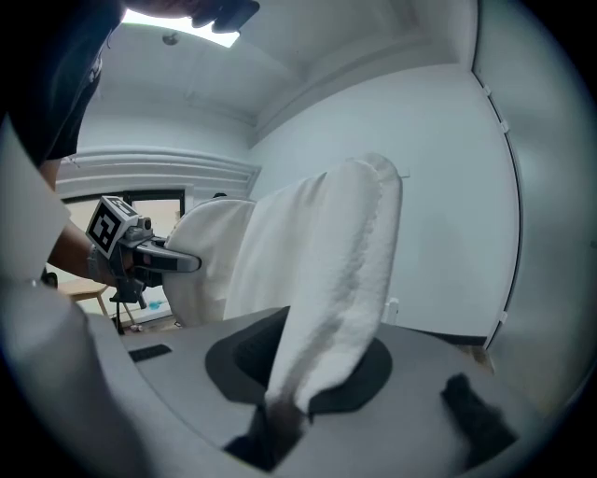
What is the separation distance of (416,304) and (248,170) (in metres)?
2.73

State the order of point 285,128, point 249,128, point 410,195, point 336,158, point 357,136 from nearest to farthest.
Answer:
point 410,195 → point 357,136 → point 336,158 → point 285,128 → point 249,128

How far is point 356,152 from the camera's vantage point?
3.580 ft

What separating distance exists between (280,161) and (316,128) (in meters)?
0.66

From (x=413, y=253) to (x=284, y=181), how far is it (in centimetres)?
163.4

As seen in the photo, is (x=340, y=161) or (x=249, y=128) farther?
(x=249, y=128)

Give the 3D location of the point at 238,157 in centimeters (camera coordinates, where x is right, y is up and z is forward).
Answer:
(-106.6, 141.6, 212.0)

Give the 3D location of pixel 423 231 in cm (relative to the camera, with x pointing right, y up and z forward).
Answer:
(91.1, 5.2, 83.5)

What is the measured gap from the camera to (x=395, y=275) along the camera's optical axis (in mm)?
1019

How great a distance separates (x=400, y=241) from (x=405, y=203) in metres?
0.29

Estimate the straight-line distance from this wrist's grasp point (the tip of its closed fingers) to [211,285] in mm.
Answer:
144

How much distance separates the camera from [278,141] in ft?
5.70

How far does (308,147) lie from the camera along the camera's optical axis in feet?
4.70

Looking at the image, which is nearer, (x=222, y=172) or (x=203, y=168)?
(x=203, y=168)

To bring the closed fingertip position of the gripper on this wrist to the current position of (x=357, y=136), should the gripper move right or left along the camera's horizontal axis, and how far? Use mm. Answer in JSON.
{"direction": "right", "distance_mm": 528}

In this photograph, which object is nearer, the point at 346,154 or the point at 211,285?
the point at 211,285

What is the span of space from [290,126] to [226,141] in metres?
1.18

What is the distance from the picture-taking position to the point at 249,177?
234.6cm

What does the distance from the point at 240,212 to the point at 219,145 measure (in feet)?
8.29

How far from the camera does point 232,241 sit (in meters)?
0.22

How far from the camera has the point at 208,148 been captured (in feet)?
5.72

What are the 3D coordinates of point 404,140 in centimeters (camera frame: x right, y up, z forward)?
(81.4, 76.9, 81.1)

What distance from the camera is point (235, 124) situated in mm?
1969

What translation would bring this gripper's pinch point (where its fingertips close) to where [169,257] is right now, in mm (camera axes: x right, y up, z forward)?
(-187, 26, 57)

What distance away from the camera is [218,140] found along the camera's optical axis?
1830 millimetres

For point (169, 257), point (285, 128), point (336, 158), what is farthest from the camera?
point (285, 128)
